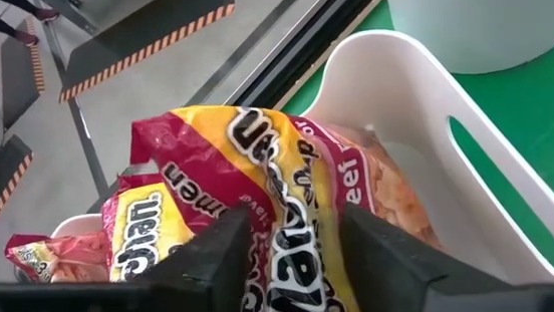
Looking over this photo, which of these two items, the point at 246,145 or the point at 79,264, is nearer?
the point at 246,145

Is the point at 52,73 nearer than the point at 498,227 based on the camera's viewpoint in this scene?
No

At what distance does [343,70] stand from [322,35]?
0.109m

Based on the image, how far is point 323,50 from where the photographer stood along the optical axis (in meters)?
0.229

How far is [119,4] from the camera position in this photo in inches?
91.93

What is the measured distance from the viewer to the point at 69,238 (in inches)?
5.59

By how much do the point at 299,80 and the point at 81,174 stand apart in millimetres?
1897

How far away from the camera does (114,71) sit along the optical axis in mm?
2018

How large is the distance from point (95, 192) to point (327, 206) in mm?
1832

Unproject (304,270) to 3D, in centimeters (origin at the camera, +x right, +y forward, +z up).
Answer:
(0.7, 8.7, -3.1)

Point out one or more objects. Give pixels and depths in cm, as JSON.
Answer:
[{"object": "red-and-yellow Maruchan packet", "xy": [274, 176], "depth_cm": 9.5}]

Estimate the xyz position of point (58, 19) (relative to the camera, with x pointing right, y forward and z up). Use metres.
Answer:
(-1.923, 2.778, 1.202)

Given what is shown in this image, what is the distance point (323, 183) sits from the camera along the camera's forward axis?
0.100 meters

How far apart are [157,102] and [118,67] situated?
1.792ft

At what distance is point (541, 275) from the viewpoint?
4.19 inches

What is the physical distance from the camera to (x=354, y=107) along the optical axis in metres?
0.143

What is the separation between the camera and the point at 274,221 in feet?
0.325

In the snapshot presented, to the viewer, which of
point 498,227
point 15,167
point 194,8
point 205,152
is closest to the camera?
point 205,152
